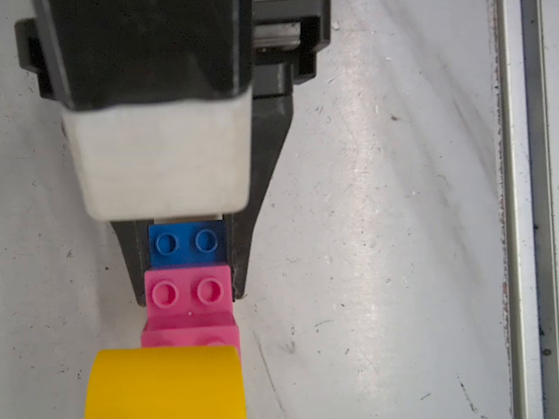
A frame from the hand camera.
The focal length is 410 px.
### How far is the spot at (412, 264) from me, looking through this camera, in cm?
Around 22.7 centimeters.

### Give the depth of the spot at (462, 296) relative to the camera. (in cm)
Around 23.2 centimeters.

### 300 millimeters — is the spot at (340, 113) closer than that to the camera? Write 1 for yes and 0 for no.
1

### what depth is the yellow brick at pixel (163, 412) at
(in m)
Around 0.076 meters.

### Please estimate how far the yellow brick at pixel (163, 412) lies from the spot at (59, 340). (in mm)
Around 141 millimeters.

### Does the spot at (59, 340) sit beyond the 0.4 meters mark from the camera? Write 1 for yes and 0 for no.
0

